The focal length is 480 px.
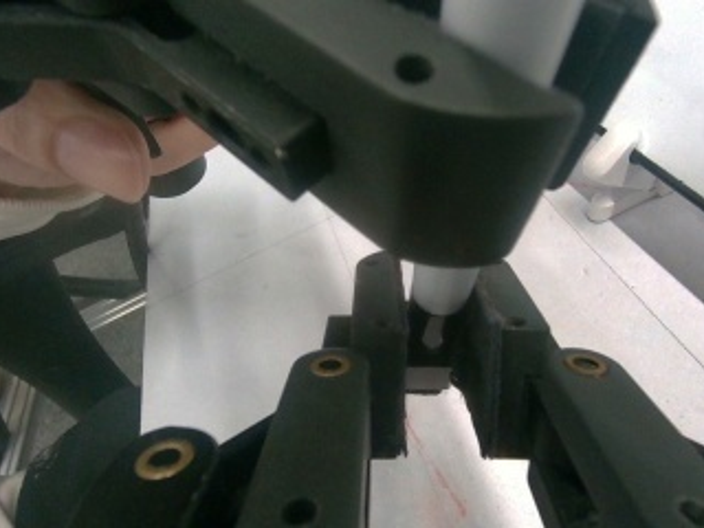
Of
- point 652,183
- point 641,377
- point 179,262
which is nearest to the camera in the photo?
point 641,377

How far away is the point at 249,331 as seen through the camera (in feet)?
0.733

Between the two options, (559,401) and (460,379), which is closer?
(559,401)

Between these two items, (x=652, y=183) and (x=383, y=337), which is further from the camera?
(x=652, y=183)

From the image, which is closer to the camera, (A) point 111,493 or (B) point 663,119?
(A) point 111,493

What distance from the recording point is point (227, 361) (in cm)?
21.7

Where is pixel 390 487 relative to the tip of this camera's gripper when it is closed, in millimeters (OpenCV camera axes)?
(-4, 67, 45)

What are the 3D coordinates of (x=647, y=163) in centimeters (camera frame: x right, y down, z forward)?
(10.3, -3.5, 15.8)

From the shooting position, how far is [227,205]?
0.290 meters

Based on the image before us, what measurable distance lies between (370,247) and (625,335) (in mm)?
115

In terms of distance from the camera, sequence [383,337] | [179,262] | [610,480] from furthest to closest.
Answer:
[179,262]
[383,337]
[610,480]

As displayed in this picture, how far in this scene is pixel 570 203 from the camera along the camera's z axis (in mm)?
198

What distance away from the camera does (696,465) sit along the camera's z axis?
0.156 ft

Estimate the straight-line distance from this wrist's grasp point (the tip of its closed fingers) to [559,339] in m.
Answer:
0.080

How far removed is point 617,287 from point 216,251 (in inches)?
7.78

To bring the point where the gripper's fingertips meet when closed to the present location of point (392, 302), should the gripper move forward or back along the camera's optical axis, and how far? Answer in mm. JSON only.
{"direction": "back", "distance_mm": 27}

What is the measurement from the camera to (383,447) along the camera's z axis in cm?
7.5

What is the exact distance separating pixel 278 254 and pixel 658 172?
172 mm

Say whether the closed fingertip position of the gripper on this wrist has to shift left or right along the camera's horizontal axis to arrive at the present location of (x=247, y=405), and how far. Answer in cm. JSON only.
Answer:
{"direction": "left", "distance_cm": 5.9}

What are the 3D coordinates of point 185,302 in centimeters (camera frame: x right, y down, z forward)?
(-8.4, 2.0, 25.1)

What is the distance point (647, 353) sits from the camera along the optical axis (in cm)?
15.0

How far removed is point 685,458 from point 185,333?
0.222m

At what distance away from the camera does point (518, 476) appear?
0.471ft

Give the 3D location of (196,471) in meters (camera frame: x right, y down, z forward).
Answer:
(-0.017, 0.023, 0.054)

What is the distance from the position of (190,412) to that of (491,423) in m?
0.165

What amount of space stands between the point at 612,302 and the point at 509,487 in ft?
0.244

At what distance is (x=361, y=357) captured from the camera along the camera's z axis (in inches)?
2.78
